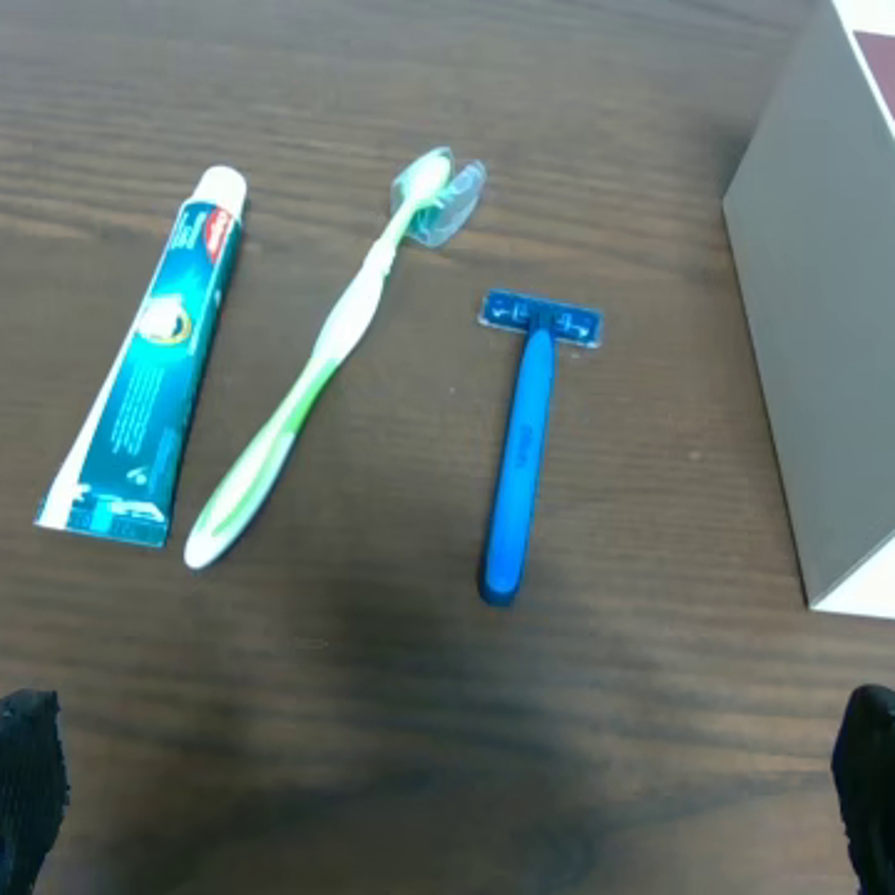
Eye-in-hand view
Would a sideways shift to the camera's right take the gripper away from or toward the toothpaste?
Away from
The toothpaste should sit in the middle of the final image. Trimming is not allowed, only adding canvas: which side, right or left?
Left
